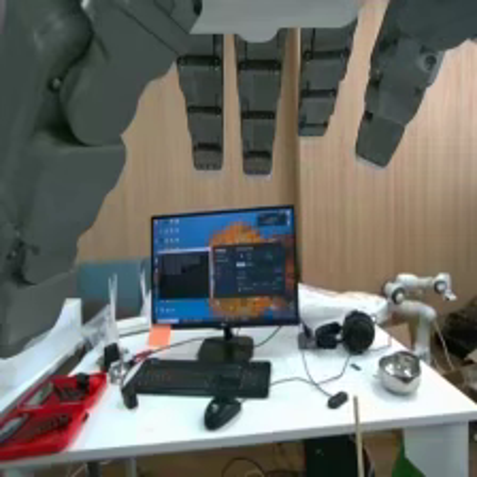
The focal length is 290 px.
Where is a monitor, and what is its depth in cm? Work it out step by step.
Position in the image: (226, 271)
Endpoints: (152, 275), (297, 275)
Apparent size = 297 − 152 = 145 px
True size ≈ 54.3 cm
Depth = focal length × true size / apparent size = 290 × 54.3 / 145 = 108.6 cm
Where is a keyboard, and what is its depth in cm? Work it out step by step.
Position in the image: (154, 375)
Endpoints: (135, 375), (269, 380)
Apparent size = √((269 − 135)² + (380 − 375)²) = 134 px
True size ≈ 43.4 cm
Depth = focal length × true size / apparent size = 290 × 43.4 / 134 = 93.9 cm
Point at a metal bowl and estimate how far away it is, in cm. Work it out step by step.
Position in the image: (399, 373)
Endpoints: (380, 372), (420, 372)
Apparent size = 420 − 380 = 40 px
True size ≈ 11.0 cm
Depth = focal length × true size / apparent size = 290 × 11.0 / 40 = 79.8 cm
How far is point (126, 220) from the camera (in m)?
2.784
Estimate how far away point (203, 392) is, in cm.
85.2
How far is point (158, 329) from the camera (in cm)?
108.2
